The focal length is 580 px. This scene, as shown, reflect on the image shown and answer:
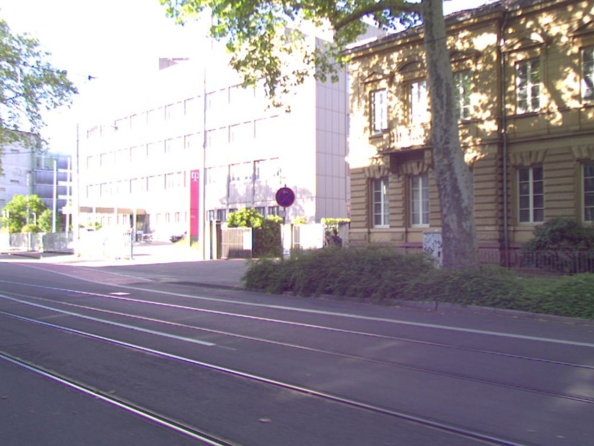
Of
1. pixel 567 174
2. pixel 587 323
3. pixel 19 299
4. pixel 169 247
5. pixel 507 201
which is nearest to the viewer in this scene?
pixel 587 323

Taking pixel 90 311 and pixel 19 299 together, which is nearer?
pixel 90 311

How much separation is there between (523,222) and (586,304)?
13.2 metres

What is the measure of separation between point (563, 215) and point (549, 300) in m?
9.35

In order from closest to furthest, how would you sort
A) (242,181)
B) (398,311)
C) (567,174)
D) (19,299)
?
(398,311)
(19,299)
(567,174)
(242,181)

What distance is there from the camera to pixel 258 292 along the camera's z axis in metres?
14.2

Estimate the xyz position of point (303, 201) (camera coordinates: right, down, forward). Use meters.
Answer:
(0.66, -2.23, 61.67)

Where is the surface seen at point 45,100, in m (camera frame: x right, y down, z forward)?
(-23.59, -11.19, 55.26)

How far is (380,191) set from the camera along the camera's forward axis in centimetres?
2888

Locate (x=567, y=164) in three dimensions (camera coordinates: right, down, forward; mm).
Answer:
(10106, -2107, 21585)

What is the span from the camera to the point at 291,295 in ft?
43.0

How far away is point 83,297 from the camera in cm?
1312

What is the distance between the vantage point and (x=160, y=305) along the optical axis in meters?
11.2

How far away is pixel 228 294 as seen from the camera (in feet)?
44.4

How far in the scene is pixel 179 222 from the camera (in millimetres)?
77649

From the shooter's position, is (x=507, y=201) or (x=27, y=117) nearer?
(x=507, y=201)

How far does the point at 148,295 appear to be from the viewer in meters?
13.2

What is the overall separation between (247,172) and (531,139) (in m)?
48.4

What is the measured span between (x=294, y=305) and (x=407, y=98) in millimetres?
17598

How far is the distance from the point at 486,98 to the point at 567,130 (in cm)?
343

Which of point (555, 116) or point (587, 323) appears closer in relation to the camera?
point (587, 323)

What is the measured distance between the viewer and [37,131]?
170 ft

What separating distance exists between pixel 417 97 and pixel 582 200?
328 inches
